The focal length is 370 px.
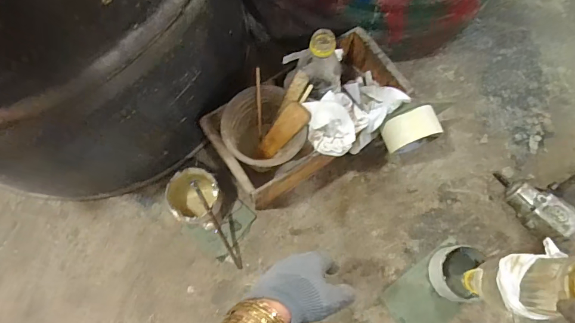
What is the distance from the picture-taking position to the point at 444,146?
668 mm

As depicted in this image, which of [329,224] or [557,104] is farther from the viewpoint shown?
[557,104]

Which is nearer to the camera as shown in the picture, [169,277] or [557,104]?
[169,277]

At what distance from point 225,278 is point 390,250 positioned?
0.894 feet

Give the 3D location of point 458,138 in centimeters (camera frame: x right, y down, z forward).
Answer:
(31.3, -4.2, 67.6)

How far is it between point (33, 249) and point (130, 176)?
0.205 metres

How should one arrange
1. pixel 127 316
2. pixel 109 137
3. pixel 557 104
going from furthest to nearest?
1. pixel 557 104
2. pixel 127 316
3. pixel 109 137

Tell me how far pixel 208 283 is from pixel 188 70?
334 mm

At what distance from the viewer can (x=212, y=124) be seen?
54.9cm

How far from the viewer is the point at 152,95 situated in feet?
1.462

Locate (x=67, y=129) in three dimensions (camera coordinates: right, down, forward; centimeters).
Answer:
(-23.8, -3.5, 40.2)

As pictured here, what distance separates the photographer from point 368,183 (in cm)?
64.3

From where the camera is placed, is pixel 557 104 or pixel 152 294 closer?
pixel 152 294

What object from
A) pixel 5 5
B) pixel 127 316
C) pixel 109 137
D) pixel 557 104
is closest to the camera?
pixel 5 5

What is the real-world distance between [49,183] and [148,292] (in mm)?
218

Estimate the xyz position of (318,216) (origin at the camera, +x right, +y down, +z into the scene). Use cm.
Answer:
(5.3, 9.2, 62.5)

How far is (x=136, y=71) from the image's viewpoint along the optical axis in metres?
0.390

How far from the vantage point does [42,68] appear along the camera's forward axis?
30.8 cm

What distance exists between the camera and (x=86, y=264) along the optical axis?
59.0 centimetres

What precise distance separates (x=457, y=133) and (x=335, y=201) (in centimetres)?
26.5

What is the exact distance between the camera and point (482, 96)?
2.340 ft

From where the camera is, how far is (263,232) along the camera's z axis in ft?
2.019

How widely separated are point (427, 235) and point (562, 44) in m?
0.500
